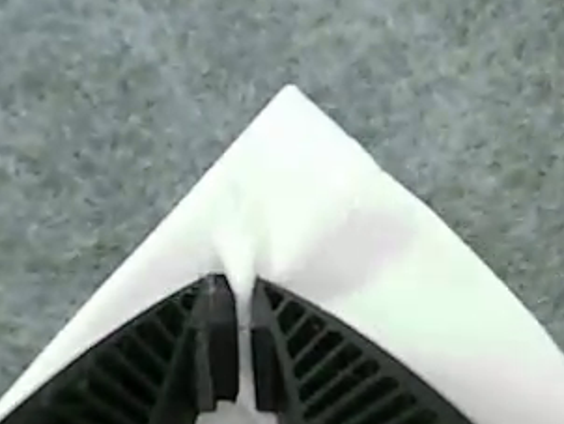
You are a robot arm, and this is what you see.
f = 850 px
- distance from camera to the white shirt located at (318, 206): 12.3 centimeters
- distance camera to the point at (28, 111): 12.1 centimeters
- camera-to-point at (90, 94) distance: 12.1 centimeters
